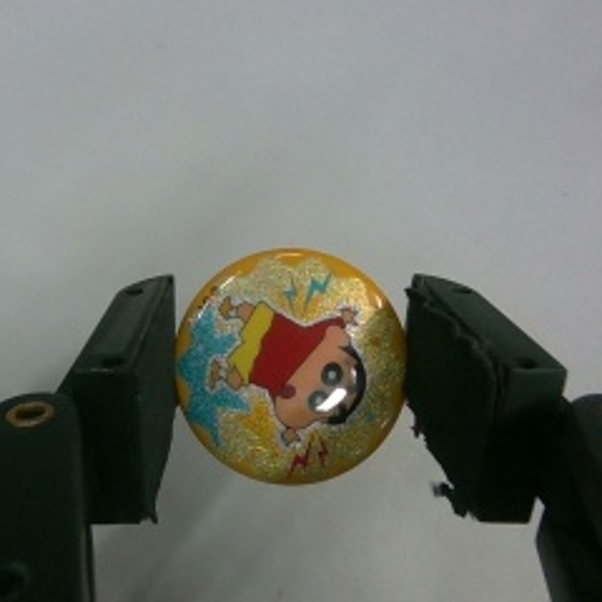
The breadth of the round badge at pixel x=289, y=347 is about 3.8 cm.
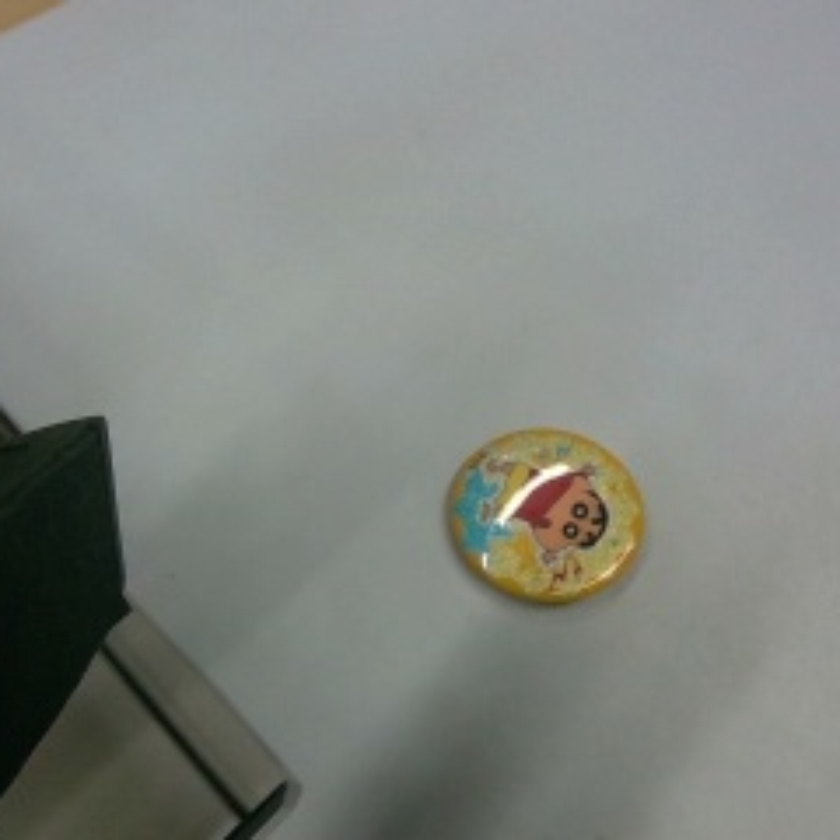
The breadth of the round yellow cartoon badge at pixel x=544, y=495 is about 4.4 cm.
